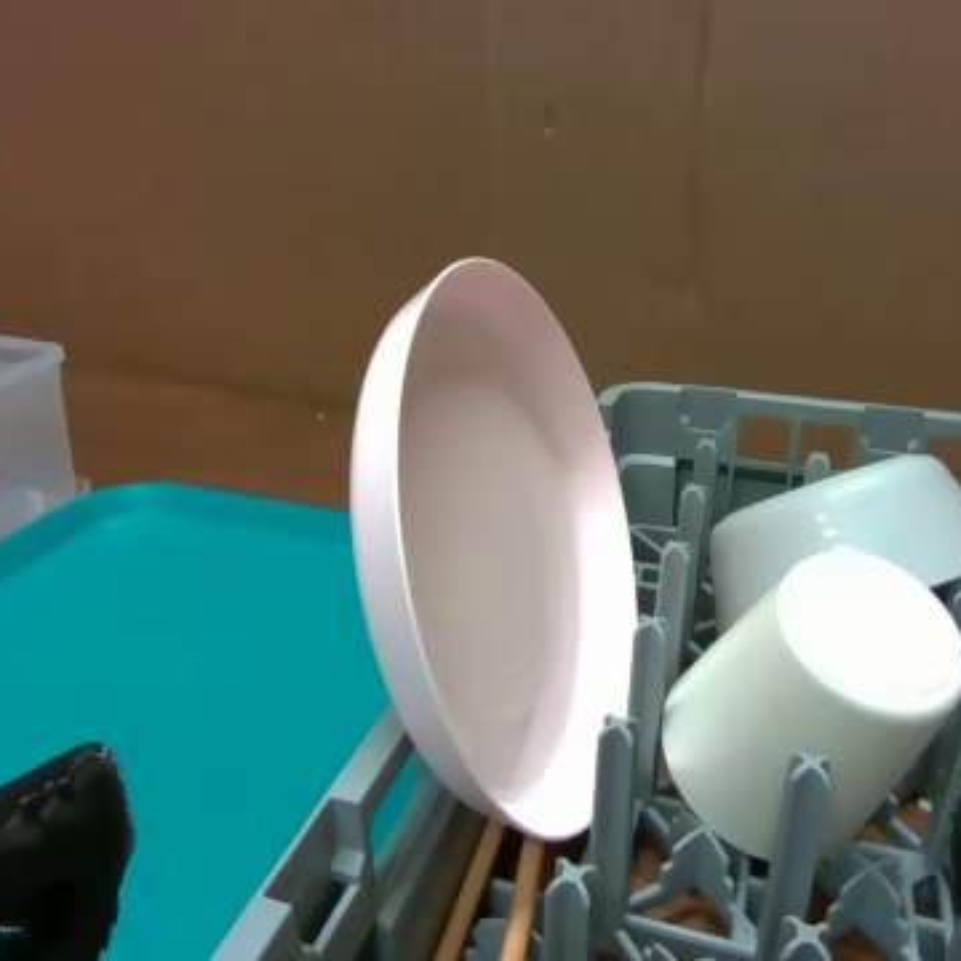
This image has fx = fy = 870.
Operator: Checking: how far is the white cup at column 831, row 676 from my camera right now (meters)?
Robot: The depth is 0.229 meters.
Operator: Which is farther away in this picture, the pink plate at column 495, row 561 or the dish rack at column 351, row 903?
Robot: The pink plate.
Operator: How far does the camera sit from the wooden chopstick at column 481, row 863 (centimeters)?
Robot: 27.2 centimeters.
